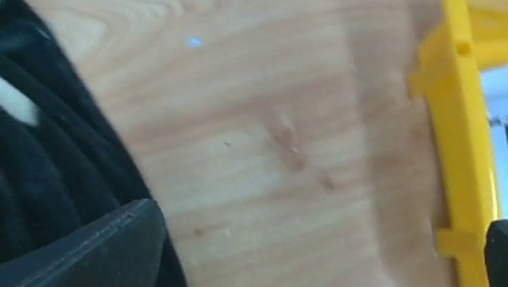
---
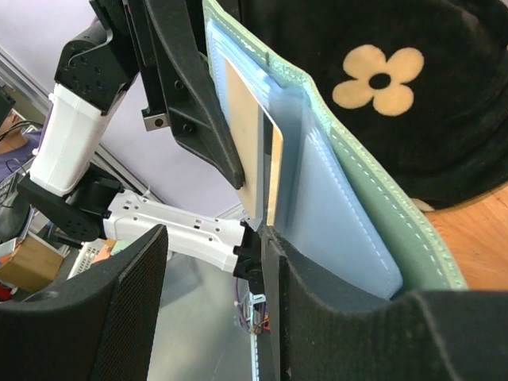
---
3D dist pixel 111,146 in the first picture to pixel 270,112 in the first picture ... 0.09 meters
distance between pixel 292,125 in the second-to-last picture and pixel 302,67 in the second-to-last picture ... 0.04 meters
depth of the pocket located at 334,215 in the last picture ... 0.12 meters
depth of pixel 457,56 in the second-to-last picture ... 0.26 meters
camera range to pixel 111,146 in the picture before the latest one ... 0.31 meters
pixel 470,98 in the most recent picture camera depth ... 0.45 meters
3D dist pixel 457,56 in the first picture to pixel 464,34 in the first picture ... 0.01 meters
